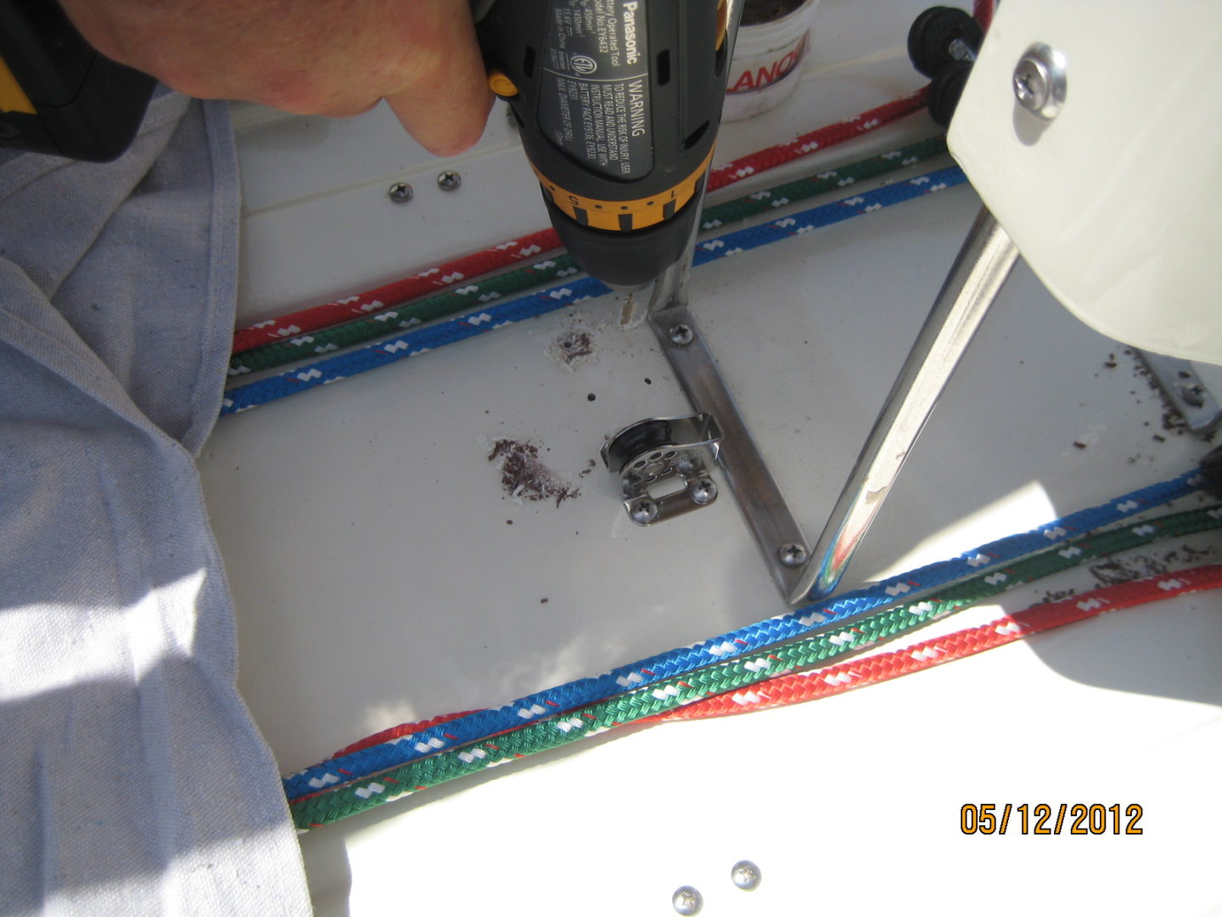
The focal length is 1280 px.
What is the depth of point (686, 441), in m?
0.464
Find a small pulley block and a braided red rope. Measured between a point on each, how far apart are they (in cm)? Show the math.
Small pulley block: at (664, 464), depth ≈ 47.4 cm
Braided red rope: at (550, 236), depth ≈ 52.1 cm
Difference across the image ≈ 10.3 cm
Depth difference = 52.1 - 47.4 = 4.7 cm
Distance = sqrt(difference across the image^2 + depth difference^2) = sqrt(10.3^2 + 4.7^2) = 11.3 cm
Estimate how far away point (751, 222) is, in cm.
53.4
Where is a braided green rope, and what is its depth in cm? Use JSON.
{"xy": [566, 263], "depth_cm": 51.1}
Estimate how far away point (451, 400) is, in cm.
49.7
